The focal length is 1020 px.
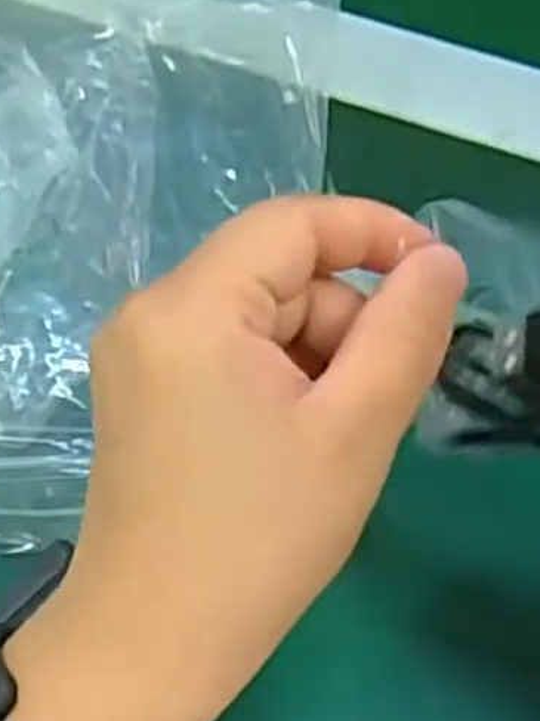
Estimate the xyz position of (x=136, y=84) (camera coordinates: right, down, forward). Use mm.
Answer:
(-53, -108, 423)

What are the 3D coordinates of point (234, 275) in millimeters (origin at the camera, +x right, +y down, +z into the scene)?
(-7, -16, 201)

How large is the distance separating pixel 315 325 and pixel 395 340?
2.7 centimetres

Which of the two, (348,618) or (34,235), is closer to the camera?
(348,618)

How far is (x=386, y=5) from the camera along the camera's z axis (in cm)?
62.6

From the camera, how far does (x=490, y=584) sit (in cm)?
32.2

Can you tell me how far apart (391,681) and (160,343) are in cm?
16.6

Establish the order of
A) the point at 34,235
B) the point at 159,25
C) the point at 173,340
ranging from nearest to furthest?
the point at 173,340 → the point at 34,235 → the point at 159,25

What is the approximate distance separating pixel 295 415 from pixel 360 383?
0.051 ft

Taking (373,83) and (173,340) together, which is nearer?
(173,340)

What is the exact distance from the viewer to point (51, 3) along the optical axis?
1.408 ft

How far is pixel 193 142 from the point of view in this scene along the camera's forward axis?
417 mm

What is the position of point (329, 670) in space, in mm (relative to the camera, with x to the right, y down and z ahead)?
(19, 98, 312)

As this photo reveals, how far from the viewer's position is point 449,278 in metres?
0.221

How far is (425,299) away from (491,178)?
0.246m

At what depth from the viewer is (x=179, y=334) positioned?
0.648 feet

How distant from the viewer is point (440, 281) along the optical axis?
219 mm

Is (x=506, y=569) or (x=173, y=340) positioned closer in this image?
(x=173, y=340)

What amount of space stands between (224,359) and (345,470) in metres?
0.034

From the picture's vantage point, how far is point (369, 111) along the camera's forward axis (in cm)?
43.7

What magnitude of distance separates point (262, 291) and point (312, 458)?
0.113 ft

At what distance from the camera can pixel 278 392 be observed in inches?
7.95

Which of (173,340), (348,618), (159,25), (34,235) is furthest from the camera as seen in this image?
(159,25)
